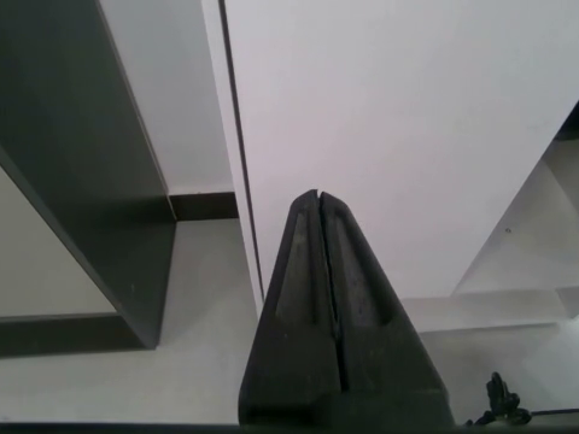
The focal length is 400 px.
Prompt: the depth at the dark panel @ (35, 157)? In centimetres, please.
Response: It's 32.2 centimetres away.

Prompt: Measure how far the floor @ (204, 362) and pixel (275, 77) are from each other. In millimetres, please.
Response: They're about 458 millimetres apart.

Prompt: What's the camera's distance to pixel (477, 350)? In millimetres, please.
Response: It's 586 millimetres away.

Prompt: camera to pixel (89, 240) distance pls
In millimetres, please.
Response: Roughly 406 millimetres.

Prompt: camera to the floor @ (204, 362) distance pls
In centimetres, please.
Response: 57.4 centimetres.

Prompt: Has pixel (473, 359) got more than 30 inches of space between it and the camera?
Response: No

